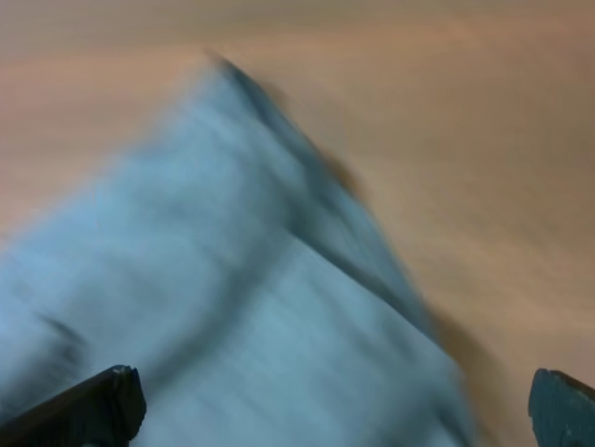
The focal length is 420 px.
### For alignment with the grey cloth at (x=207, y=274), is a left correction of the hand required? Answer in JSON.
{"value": true}

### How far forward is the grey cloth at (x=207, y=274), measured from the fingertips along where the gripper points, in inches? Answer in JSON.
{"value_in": 6.0}

